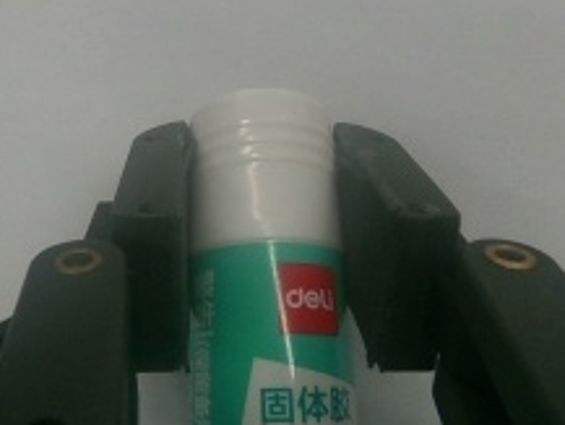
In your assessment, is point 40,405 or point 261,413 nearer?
point 40,405

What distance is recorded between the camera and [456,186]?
122mm

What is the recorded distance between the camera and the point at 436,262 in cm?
7.9

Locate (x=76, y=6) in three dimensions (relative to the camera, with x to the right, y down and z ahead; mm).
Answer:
(-49, -49, 128)

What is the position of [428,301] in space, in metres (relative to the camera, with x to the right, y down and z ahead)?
(0.019, 0.012, 0.081)

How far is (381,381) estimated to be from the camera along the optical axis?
10.6cm

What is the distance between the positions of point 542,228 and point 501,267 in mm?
52

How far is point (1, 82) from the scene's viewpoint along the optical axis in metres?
0.12

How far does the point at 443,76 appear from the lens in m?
0.13

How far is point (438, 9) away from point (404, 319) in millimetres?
87

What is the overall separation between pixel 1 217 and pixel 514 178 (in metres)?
0.11

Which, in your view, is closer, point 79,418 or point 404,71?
point 79,418

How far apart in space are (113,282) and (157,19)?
82 mm

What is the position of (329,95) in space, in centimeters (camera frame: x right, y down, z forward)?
(1.0, -2.6, 12.6)

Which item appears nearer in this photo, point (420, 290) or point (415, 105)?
point (420, 290)

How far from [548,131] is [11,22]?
0.12 m

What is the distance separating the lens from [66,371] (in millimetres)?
54

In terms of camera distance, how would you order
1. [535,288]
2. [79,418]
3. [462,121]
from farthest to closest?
1. [462,121]
2. [535,288]
3. [79,418]

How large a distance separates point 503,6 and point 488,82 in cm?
2.3

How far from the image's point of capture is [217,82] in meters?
0.12

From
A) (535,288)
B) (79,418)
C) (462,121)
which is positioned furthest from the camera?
(462,121)

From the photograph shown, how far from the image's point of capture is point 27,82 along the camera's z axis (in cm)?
11.9

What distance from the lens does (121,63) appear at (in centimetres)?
12.3
